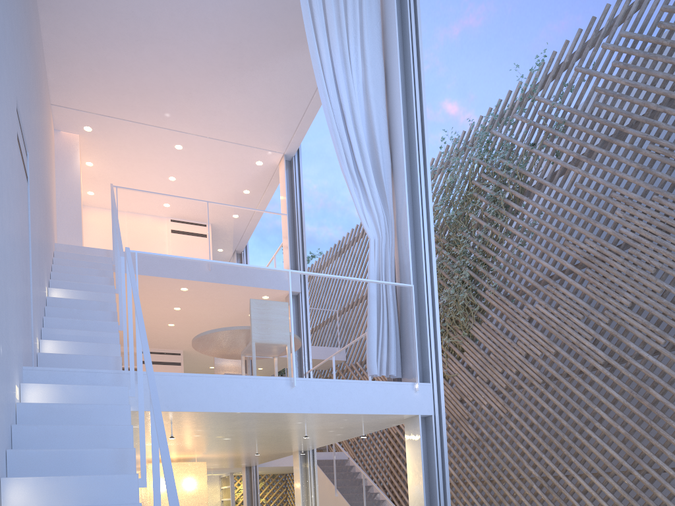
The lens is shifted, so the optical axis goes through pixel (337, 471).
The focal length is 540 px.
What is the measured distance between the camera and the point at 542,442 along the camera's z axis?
425 cm

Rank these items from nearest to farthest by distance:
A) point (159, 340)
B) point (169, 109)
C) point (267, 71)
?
point (267, 71), point (169, 109), point (159, 340)

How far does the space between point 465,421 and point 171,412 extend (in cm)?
330

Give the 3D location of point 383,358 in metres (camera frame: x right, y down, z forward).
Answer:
(0.24, -0.58, 2.80)

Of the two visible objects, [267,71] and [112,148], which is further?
[112,148]

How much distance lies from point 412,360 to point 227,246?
423 cm

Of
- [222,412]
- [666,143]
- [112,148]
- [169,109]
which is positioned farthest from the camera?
[112,148]

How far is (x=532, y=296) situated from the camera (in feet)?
14.1

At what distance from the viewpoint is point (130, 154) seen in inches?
176

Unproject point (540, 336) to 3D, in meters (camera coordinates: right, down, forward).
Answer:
(1.59, -1.05, 4.25)

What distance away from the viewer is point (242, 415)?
8.08 feet

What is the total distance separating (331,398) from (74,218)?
2.99m

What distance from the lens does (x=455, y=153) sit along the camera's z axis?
4.94 metres

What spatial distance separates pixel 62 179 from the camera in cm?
412

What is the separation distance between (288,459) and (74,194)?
341cm

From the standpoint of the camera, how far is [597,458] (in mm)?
3913

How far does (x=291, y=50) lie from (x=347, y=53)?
0.95 metres

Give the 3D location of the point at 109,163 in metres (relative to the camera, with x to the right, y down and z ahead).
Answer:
(-1.92, -2.59, 4.56)

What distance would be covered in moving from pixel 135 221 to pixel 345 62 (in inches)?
128

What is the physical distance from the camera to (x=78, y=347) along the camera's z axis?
2.69 m

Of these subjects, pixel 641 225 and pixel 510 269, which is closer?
pixel 641 225

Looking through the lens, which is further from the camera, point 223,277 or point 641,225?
point 223,277

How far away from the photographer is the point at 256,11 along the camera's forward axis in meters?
3.22
